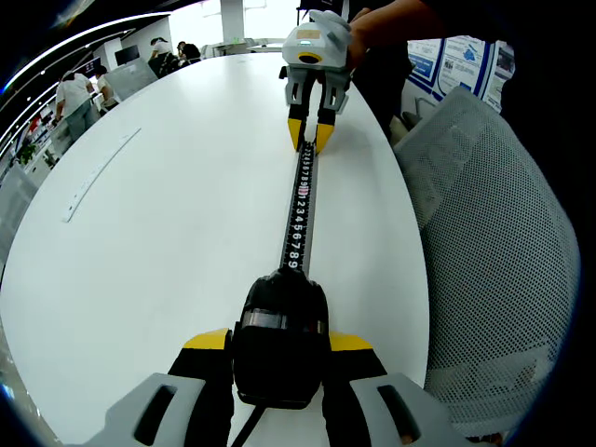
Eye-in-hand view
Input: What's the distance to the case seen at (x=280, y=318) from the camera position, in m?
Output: Around 0.086 m.
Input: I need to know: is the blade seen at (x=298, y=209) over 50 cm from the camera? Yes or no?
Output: No.
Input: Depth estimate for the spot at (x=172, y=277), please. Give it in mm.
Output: Around 172 mm.
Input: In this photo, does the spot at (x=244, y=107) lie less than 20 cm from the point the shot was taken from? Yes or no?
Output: No.
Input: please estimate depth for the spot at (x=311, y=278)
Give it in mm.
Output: Around 179 mm.
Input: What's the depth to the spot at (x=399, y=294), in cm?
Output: Around 17.0 cm.
